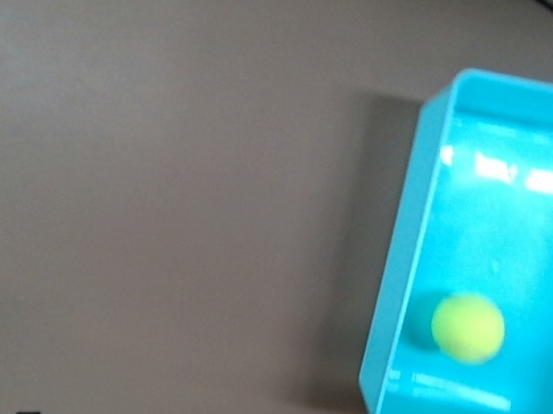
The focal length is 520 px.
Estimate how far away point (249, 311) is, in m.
0.530
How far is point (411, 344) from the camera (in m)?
0.532
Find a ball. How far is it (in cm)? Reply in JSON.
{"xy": [466, 325], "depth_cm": 47.3}
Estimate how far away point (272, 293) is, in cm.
52.7
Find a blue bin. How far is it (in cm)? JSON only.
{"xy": [401, 252], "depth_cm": 47.1}
